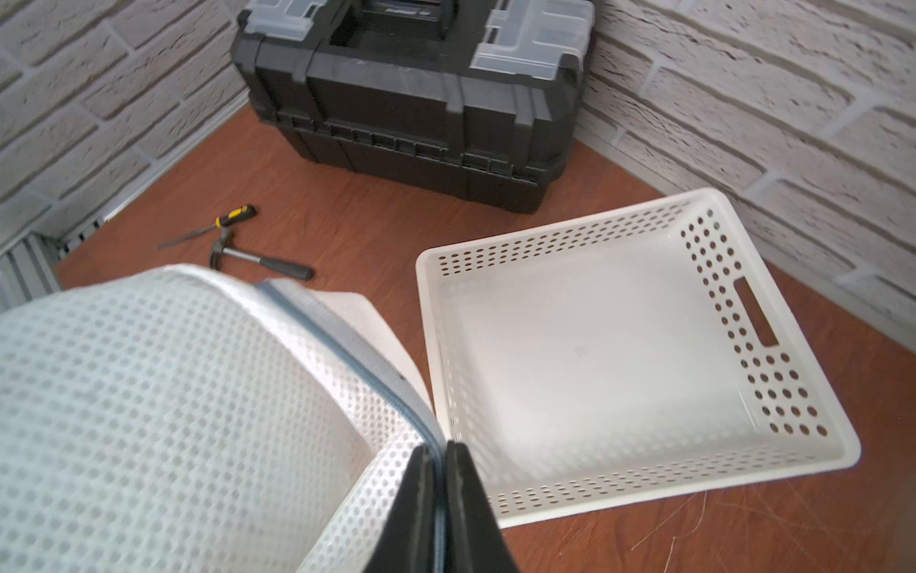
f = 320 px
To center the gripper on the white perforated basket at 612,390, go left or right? For the white perforated basket at 612,390, it's right.
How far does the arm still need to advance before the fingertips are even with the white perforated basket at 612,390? About 21.5 cm.
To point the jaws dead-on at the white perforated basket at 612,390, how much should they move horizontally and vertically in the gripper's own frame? It's 19.3 cm to the right and 18.0 cm down in the gripper's frame.
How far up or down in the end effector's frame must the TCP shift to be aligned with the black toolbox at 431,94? The TCP, moving up or down in the tool frame to center on the black toolbox at 431,94, needs to go 10.0 cm up.
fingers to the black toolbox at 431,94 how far Around 32.4 cm, I'd say.
